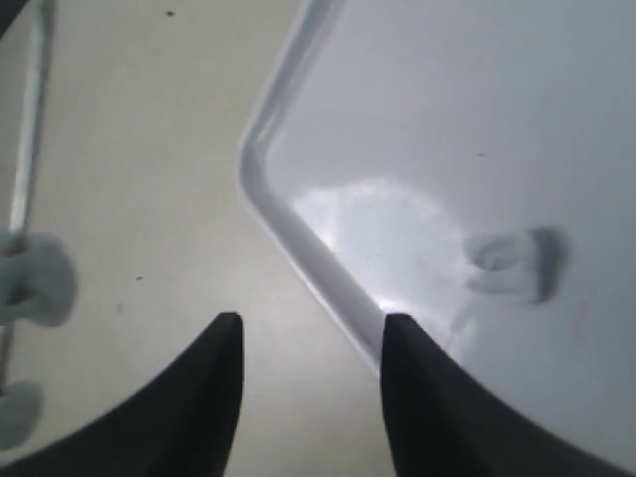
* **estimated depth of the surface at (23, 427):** 55 cm
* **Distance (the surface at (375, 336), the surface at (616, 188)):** 11 cm
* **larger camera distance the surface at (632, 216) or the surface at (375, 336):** the surface at (375, 336)
